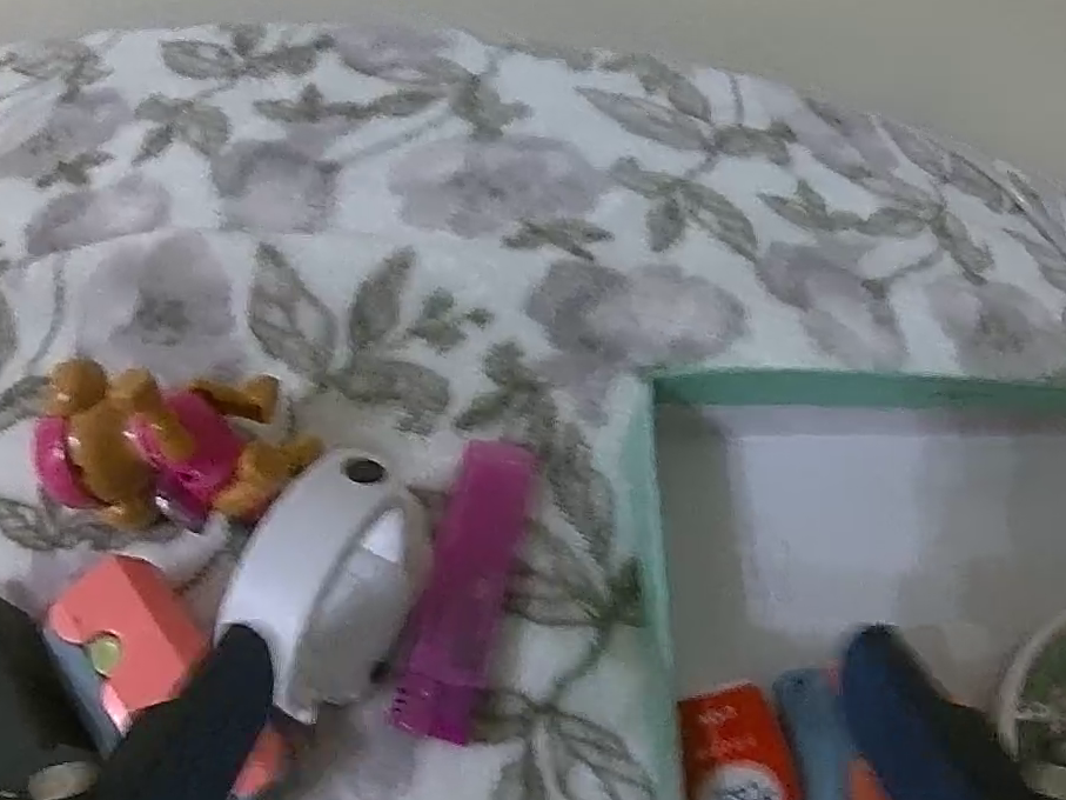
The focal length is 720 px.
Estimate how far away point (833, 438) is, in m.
0.215
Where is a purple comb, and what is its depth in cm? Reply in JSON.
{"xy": [481, 527], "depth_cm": 18.6}
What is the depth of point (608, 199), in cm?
25.8
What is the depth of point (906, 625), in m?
0.188
